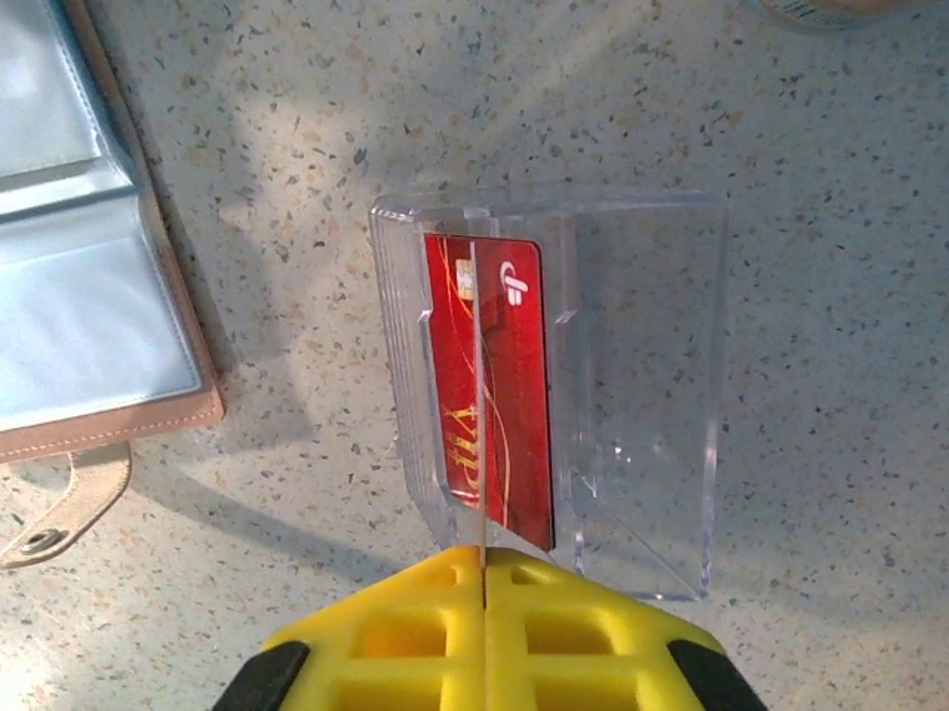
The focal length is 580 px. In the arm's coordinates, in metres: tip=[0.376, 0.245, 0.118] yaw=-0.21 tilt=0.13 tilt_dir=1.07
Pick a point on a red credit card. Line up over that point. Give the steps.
Red credit card: pixel (512, 385)
Going straight down, the gripper lands at: (473, 403)
Gap right in the image ≈ 0.010 m
Gap up in the image ≈ 0.008 m
Image right, in the arm's axes = (cos(yaw), sin(yaw)) = (cos(-0.21), sin(-0.21)) = (0.978, -0.208)
Image up, in the arm's axes = (-sin(yaw), cos(yaw)) = (0.208, 0.978)
Move = gap right × image right + gap up × image up = 0.010 × (0.978, -0.208) + 0.008 × (0.208, 0.978) = (0.011, 0.006) m
Target = tip + move = (0.376, 0.245) + (0.011, 0.006) = (0.387, 0.251) m
Distance to move = √(0.011² + 0.006²) = 0.013 m
Already lined up (within 0.02 m)? 0.013 < 0.02, so yes
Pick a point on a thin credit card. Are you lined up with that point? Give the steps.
Thin credit card: pixel (482, 446)
Going straight down, the gripper lands at: (473, 403)
Gap right in the image ≈ 0.002 m
Gap up in the image ≈ -0.011 m
Image right, in the arm's axes = (cos(yaw), sin(yaw)) = (cos(-0.21), sin(-0.21)) = (0.978, -0.208)
Image up, in the arm's axes = (-sin(yaw), cos(yaw)) = (0.208, 0.978)
Move = gap right × image right + gap up × image up = 0.002 × (0.978, -0.208) + (-0.011) × (0.208, 0.978) = (0.000, -0.011) m
Target = tip + move = (0.376, 0.245) + (0.000, -0.011) = (0.376, 0.234) m
Distance to move = √(0.000² + (-0.011)²) = 0.011 m
Lined up (within 0.02 m)? 0.011 < 0.02, so yes
